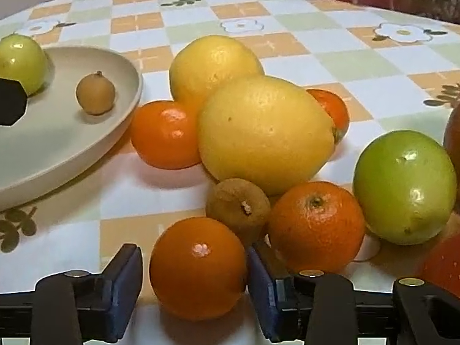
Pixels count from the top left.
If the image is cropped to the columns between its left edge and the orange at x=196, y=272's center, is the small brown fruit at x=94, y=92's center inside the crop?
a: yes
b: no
a
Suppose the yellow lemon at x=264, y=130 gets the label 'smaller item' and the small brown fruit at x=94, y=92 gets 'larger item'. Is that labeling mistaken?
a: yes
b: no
a
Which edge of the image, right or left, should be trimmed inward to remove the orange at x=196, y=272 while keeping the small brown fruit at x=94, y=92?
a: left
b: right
b
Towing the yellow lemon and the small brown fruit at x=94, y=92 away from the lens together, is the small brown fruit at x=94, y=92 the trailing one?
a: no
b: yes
a
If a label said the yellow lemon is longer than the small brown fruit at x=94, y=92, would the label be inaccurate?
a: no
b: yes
a
